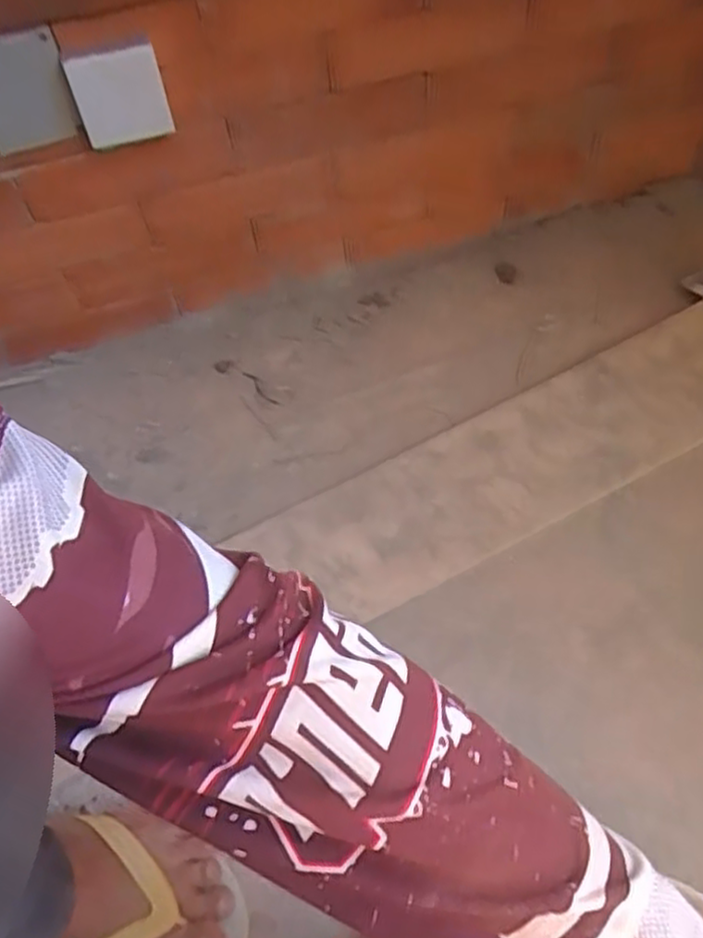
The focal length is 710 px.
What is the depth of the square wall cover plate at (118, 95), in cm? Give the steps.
Edge pixels: (105, 47), (131, 143)
Physical size: about 9.6 cm
Apparent size = sqrt((131 - 105)^2 + (143 - 47)^2) = 99 px
Depth = focal length * physical size / apparent size = 710 * 9.6 / 99 = 68.8 cm
